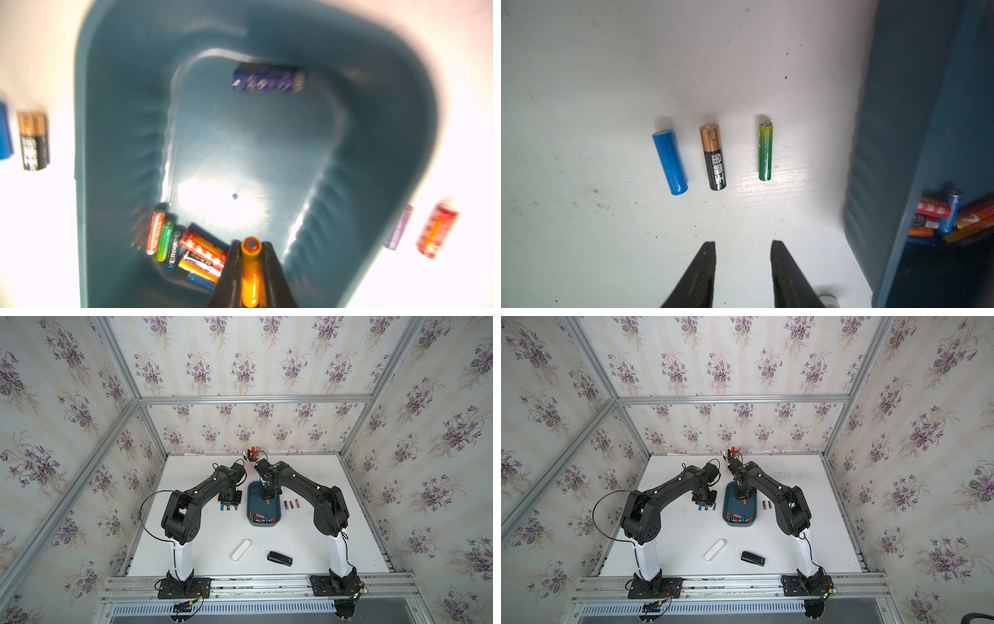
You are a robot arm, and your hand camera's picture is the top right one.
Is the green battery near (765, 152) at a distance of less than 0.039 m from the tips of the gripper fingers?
no
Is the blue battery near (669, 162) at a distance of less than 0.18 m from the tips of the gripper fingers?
yes
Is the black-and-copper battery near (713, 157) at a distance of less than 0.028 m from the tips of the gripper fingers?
no
